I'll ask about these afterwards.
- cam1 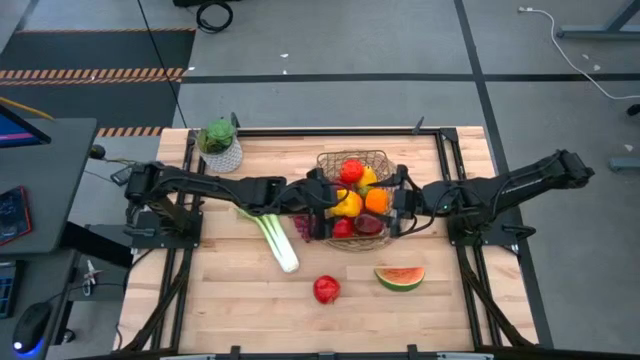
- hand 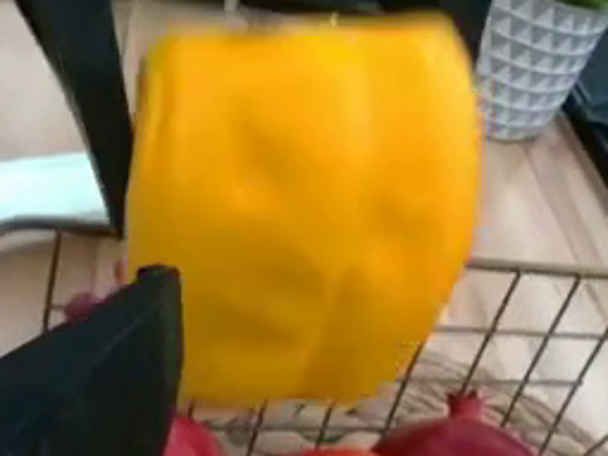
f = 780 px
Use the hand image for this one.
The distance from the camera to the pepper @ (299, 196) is 130 mm.
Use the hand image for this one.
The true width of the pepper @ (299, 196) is 63 mm.
